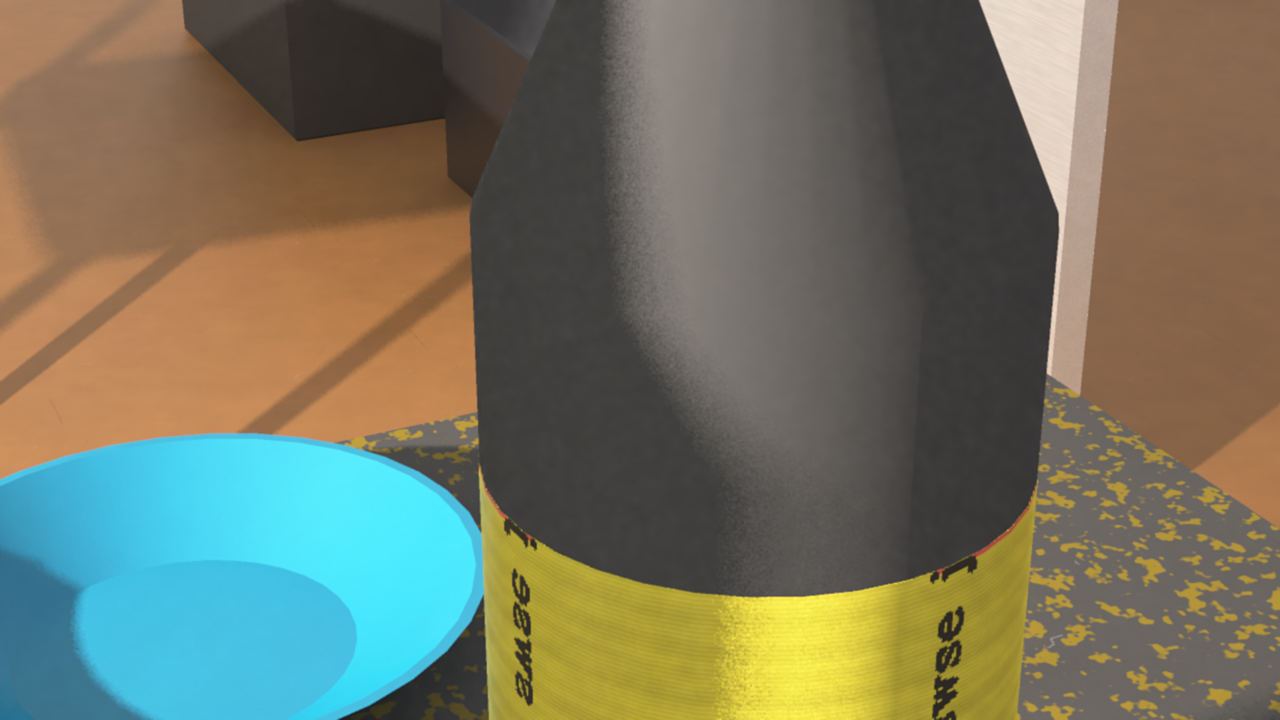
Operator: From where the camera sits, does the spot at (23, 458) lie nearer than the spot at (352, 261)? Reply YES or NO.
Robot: YES
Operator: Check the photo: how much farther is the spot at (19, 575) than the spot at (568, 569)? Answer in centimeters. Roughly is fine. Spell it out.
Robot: twenty-six centimetres
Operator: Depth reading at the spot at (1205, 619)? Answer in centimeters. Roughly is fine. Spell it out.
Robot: fifty-three centimetres
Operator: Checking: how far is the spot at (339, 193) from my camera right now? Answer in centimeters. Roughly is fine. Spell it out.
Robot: two hundred fifty-four centimetres
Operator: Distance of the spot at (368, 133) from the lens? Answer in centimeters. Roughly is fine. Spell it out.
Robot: two hundred seventy-three centimetres
